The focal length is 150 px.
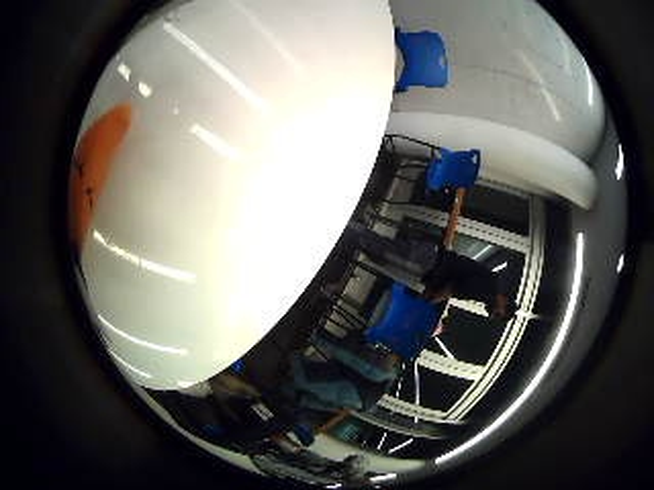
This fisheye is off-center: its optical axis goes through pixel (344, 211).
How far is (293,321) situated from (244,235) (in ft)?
5.777

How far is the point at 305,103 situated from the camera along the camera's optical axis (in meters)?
0.142

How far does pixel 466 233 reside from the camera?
175.1 centimetres

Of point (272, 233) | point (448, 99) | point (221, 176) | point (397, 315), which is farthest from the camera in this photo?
point (448, 99)

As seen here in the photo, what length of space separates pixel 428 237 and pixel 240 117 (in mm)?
1931

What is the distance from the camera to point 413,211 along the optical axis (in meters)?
2.271

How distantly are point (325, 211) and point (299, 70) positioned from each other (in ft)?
0.582

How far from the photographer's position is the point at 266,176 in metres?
0.134

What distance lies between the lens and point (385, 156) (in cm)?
208.9

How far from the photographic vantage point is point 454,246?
190.8cm

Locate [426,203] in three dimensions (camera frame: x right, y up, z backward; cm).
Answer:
(130.4, 6.0, -227.8)

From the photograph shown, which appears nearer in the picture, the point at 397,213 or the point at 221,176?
the point at 221,176

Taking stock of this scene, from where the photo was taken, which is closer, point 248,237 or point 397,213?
point 248,237

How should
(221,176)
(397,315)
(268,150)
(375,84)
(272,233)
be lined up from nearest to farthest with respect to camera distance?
(221,176), (268,150), (272,233), (375,84), (397,315)

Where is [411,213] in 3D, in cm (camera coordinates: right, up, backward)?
(104.7, -10.2, -227.6)

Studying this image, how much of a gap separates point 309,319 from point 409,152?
92.25 inches

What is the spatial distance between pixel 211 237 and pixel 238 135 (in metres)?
0.090

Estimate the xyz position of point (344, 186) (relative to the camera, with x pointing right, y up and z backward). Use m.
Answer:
(-0.001, 0.031, -0.233)

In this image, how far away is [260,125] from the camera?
115mm

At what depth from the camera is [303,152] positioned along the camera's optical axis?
0.524ft

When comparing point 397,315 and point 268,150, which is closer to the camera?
point 268,150

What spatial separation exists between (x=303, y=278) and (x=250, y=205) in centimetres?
13.6

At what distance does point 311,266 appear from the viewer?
21.5 centimetres
